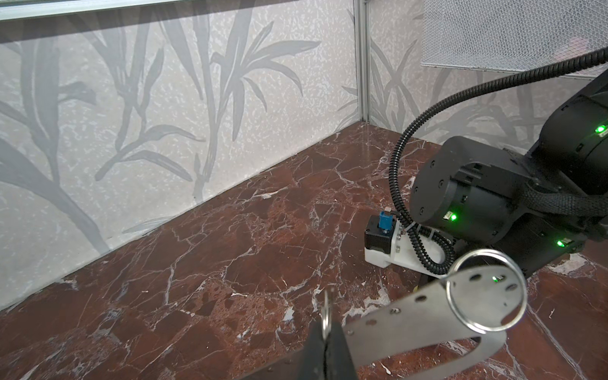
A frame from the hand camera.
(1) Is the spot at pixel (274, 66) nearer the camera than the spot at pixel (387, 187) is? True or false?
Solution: false
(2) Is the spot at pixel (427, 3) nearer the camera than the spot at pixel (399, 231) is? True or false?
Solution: false
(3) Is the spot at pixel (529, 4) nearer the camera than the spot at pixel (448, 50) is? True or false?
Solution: true
